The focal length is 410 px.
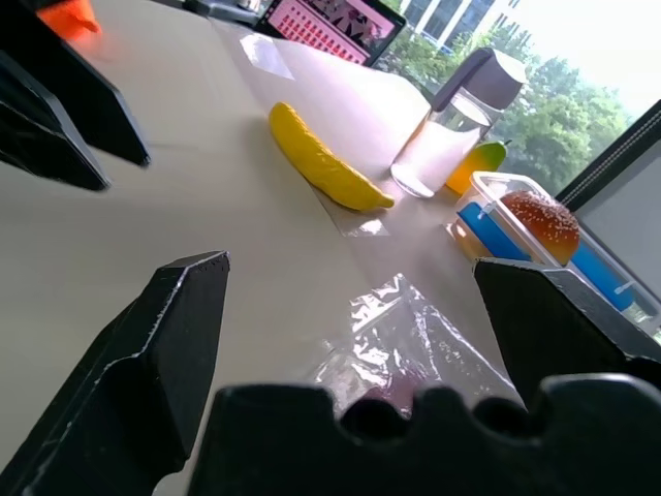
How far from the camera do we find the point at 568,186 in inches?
25.20

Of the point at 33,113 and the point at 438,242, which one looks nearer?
the point at 33,113

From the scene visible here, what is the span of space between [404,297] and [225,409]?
10.89 inches

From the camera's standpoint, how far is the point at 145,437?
6.2cm

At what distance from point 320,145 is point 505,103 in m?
0.168

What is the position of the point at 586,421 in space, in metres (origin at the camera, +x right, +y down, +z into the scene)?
(0.030, 0.020, 0.047)

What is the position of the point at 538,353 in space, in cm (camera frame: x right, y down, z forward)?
(3.9, 1.9, 7.4)

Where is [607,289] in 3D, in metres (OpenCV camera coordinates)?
(0.279, 0.040, 0.397)

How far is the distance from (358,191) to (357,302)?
0.378ft

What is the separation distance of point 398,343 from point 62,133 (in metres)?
0.216

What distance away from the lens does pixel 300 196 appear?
33.8 cm

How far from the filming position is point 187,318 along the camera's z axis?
7.1 centimetres

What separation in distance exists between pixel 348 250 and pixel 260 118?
154 millimetres

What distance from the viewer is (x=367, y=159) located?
1.414 feet

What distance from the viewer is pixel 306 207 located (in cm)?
33.5

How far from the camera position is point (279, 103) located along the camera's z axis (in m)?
0.364

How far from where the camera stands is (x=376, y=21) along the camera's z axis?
71.9 centimetres

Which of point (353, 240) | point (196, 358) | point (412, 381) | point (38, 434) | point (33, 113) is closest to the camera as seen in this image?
point (38, 434)

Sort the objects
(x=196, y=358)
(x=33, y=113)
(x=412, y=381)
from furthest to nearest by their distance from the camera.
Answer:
(x=412, y=381) → (x=33, y=113) → (x=196, y=358)

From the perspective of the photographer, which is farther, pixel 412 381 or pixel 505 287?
pixel 412 381

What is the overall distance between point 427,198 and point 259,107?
205 millimetres

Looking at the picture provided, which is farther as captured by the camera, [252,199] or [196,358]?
[252,199]

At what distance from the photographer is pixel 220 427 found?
4.6 centimetres
